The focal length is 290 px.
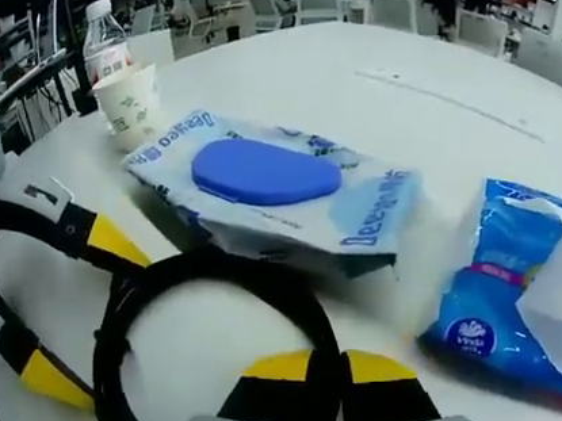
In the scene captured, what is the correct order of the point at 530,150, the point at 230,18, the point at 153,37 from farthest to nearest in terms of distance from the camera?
the point at 230,18
the point at 153,37
the point at 530,150

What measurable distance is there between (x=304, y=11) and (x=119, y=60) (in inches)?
104.59

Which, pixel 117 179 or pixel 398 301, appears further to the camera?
pixel 117 179

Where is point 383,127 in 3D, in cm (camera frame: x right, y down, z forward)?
(9.9, -8.2, 26.1)

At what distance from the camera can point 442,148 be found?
231 mm

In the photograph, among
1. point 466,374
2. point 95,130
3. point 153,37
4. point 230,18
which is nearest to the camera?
point 466,374

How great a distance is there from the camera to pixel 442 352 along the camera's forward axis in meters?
0.11

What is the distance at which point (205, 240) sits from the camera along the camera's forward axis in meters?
0.17

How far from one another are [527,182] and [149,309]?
0.31 metres

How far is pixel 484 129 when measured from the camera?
0.26 m

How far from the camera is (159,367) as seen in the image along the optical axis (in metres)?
0.12

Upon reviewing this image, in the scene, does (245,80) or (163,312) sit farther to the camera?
(245,80)

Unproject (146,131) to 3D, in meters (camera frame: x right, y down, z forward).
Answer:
(-0.142, -0.082, 0.270)

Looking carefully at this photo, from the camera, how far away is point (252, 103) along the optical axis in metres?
0.33

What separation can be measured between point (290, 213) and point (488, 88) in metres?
0.45

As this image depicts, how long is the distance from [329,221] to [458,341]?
9.4 cm

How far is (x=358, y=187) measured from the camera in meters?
0.18

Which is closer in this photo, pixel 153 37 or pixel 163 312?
pixel 163 312

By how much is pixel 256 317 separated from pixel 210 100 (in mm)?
302

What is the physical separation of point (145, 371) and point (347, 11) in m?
2.81

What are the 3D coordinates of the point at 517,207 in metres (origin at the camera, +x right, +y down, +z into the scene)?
(0.101, -0.002, 0.093)

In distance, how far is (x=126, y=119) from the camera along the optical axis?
25.0 centimetres

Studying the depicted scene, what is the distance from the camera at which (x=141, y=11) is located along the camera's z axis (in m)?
1.82
